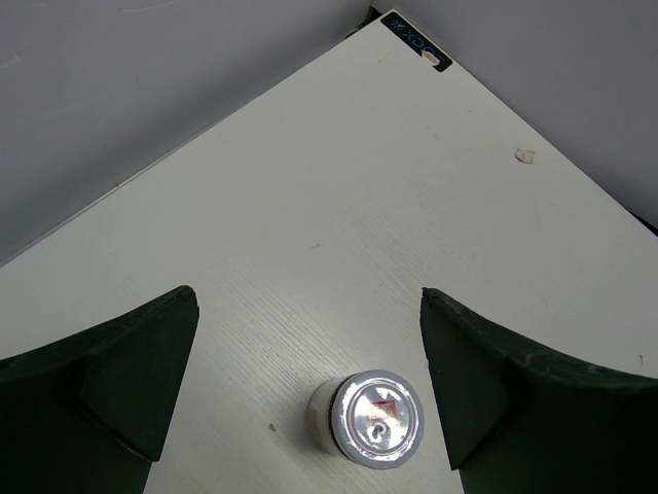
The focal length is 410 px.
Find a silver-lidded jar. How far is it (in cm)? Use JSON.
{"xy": [366, 419], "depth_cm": 25.7}
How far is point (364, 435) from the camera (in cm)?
25.3
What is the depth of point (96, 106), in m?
0.33
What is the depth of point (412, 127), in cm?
48.3
